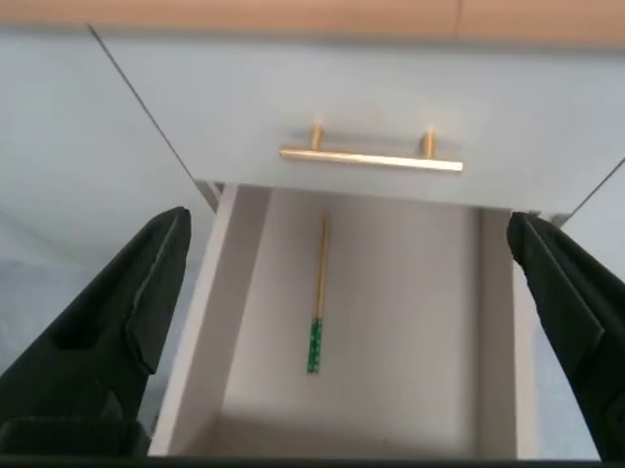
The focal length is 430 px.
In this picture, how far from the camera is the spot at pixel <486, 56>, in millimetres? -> ~242 millimetres
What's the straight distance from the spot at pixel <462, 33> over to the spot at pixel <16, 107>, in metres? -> ~0.364 metres
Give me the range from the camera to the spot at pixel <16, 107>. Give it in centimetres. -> ~36.6 centimetres
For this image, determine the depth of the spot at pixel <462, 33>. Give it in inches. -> ~8.3 inches
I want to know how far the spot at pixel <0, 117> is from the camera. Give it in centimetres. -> ~38.3 centimetres
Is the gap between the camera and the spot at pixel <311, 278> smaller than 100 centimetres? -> yes
